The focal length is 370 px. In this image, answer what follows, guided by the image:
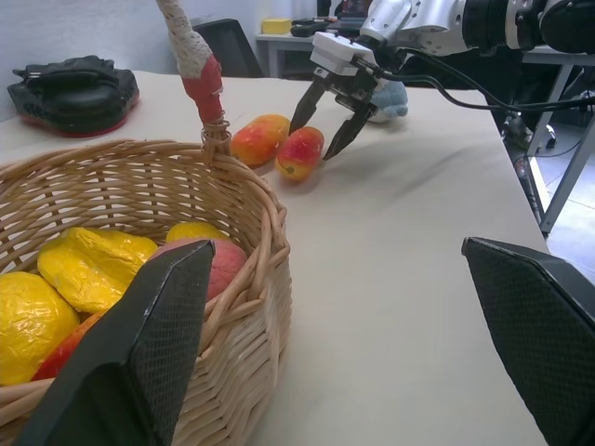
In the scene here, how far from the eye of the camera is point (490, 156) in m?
0.471

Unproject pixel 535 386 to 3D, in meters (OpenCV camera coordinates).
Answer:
(0.049, 0.033, 0.073)

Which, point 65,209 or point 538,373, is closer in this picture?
point 538,373

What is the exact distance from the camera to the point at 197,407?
149mm

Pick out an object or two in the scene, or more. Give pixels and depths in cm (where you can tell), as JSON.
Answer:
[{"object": "mangoes", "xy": [276, 144], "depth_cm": 43.7}, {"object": "wicker basket", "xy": [232, 280]}]

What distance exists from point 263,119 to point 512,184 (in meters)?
0.302

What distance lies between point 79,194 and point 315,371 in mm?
205

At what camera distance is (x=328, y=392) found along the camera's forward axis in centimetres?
21.6

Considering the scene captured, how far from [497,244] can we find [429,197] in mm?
319

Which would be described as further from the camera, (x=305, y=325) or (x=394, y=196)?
(x=394, y=196)

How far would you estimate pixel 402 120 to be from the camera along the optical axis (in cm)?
57.6

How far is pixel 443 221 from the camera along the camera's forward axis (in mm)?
359

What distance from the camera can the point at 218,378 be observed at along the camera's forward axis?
5.90 inches

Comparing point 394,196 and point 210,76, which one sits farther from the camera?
point 394,196

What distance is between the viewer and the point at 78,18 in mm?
722

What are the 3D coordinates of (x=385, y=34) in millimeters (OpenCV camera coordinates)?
(95, -203, 384)

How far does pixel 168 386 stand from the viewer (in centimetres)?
7.0

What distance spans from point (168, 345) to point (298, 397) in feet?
0.538
